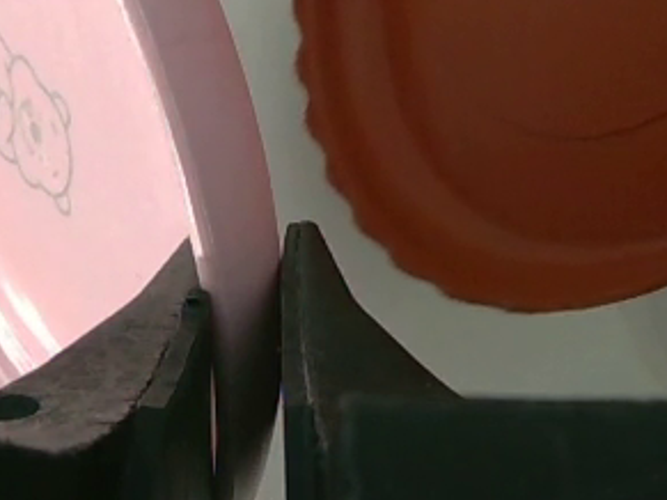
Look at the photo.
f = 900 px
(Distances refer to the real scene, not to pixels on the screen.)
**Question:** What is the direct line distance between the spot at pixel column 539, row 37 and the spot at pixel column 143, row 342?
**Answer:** 0.121m

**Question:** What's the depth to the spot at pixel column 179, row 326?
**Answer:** 0.097m

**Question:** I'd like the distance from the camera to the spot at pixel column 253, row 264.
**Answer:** 0.116m

